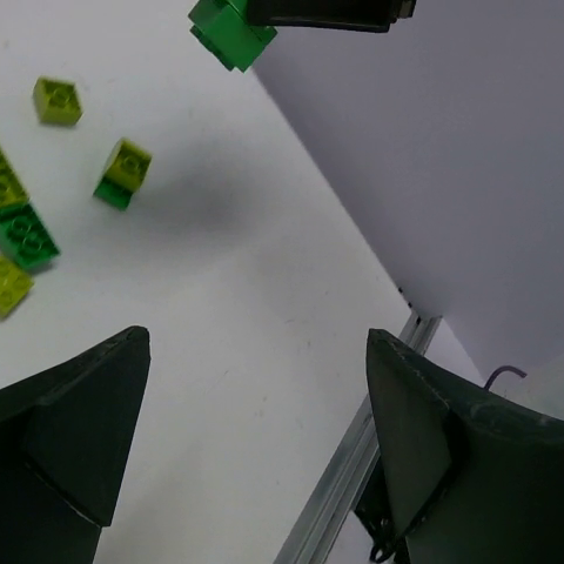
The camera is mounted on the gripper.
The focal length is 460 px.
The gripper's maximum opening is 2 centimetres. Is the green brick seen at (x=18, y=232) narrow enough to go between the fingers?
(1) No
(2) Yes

(1)

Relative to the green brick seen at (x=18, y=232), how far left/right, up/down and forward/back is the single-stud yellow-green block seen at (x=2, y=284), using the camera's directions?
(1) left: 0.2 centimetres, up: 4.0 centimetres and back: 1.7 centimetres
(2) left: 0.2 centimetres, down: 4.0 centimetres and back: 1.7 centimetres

(2)

